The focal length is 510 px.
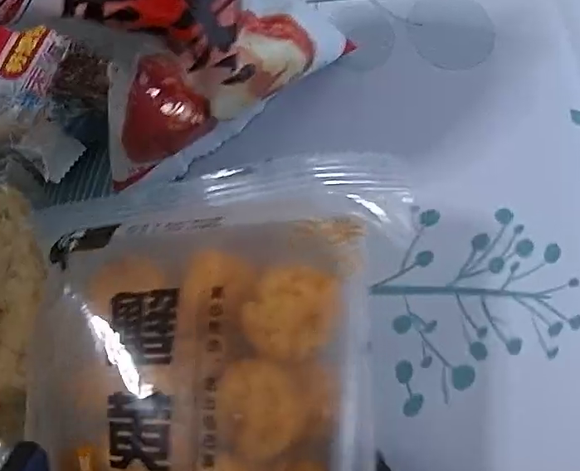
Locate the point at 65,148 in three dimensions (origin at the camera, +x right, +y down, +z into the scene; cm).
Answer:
(-8.3, -3.5, 17.6)

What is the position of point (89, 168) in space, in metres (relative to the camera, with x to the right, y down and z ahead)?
(-0.077, -0.028, 0.187)

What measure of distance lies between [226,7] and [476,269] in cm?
9.3

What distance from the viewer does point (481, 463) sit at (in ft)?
0.374

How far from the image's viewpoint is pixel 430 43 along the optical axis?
0.173 metres

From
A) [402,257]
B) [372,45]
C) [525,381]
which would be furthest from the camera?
[372,45]

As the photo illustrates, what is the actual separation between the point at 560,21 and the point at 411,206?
105mm

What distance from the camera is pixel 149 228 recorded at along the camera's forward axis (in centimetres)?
11.5

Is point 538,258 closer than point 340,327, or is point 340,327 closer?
point 340,327

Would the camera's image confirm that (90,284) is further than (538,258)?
No

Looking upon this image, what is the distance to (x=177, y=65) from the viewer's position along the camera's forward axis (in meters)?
0.120

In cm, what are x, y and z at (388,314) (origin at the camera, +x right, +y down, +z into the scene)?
(2.7, 2.1, 13.7)

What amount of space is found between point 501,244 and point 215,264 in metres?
0.084

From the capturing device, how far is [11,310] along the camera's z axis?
0.447 ft

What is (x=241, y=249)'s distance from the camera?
0.343 feet

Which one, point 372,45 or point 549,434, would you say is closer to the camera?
point 549,434

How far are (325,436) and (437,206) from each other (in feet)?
0.275

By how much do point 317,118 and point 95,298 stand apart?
3.87 inches

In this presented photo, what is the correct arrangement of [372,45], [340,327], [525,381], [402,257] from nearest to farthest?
[340,327]
[525,381]
[402,257]
[372,45]

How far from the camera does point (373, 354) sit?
133mm

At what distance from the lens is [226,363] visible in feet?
0.303

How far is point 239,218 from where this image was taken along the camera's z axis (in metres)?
0.112

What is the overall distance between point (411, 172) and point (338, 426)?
0.090 meters
